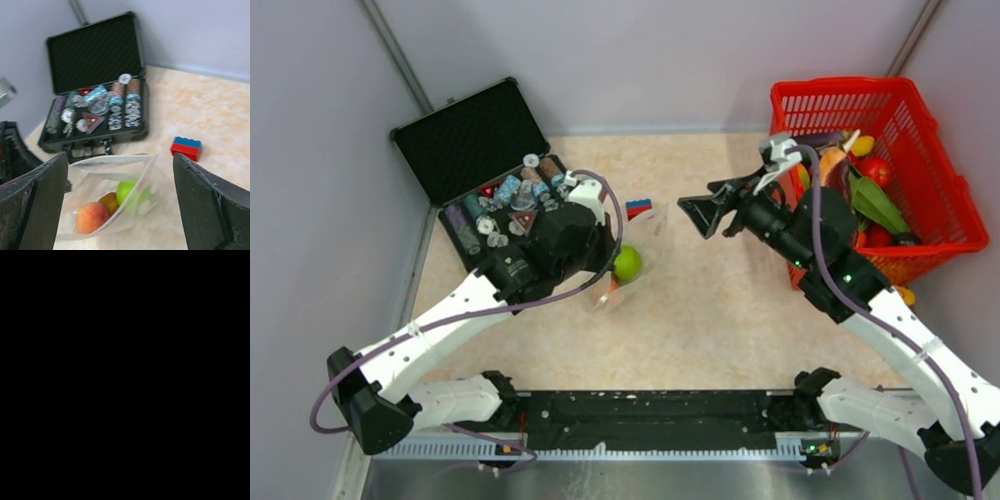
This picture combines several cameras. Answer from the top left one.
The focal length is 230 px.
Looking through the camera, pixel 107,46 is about 29in away.
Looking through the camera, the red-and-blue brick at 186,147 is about 20in away.
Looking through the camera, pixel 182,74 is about 29in away.
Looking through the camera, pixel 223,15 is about 22in away.
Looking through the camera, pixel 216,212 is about 3in away.
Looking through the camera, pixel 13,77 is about 30in away.
